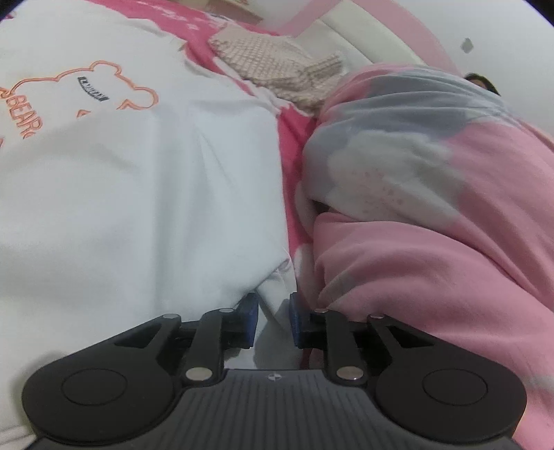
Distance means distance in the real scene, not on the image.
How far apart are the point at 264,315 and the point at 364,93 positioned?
0.233 meters

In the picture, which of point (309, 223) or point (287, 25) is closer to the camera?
point (309, 223)

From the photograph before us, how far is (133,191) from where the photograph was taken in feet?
0.487

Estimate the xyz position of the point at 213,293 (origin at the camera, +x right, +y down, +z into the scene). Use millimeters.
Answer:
(-36, 31, 145)

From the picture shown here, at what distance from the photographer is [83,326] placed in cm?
9.2

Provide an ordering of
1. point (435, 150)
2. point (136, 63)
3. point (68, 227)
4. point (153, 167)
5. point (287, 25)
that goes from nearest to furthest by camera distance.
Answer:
1. point (68, 227)
2. point (435, 150)
3. point (153, 167)
4. point (136, 63)
5. point (287, 25)

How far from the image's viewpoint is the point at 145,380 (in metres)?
0.050

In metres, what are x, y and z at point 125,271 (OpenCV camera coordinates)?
(-0.079, 0.017, 0.120)

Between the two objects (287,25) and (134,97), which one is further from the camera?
(287,25)

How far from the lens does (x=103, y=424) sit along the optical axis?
32mm

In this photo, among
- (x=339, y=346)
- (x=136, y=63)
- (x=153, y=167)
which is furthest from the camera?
(x=136, y=63)

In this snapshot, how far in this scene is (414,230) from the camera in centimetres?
13.0

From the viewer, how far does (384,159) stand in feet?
0.546

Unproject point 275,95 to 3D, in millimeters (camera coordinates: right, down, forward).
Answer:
(0, -280, 455)

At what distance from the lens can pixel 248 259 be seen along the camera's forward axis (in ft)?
0.555

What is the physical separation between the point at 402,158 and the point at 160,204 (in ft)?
0.532

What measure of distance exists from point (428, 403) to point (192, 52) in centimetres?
50.1

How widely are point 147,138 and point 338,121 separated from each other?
177 mm

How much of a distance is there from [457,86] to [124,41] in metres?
0.390

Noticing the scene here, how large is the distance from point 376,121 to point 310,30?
1118mm

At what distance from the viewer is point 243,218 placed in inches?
7.45

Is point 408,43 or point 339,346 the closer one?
point 339,346

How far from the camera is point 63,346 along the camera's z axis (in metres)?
0.080
